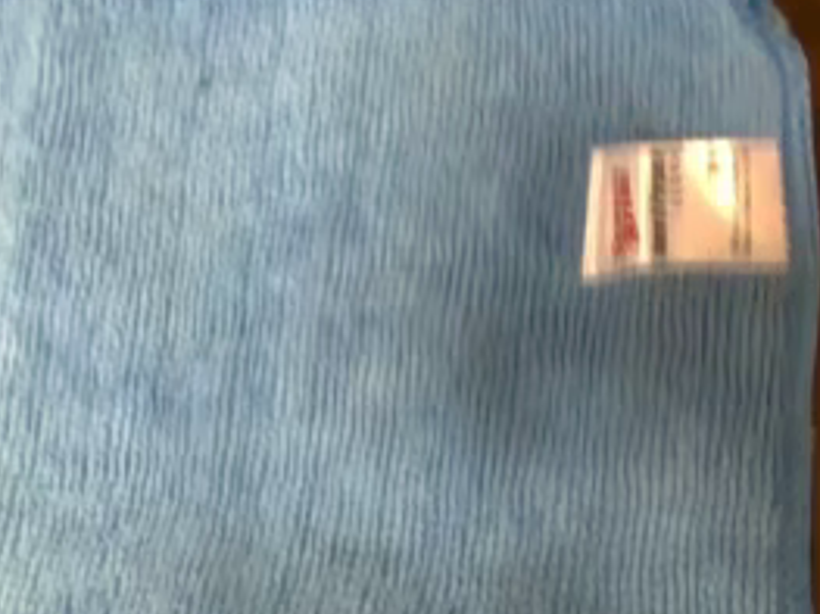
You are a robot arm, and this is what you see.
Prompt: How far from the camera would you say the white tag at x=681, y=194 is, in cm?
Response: 16.5

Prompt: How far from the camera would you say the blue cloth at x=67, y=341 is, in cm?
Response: 18.2

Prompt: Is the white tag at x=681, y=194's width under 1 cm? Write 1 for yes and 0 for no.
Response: 0

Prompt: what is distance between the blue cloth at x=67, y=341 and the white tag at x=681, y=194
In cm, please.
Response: 11.1

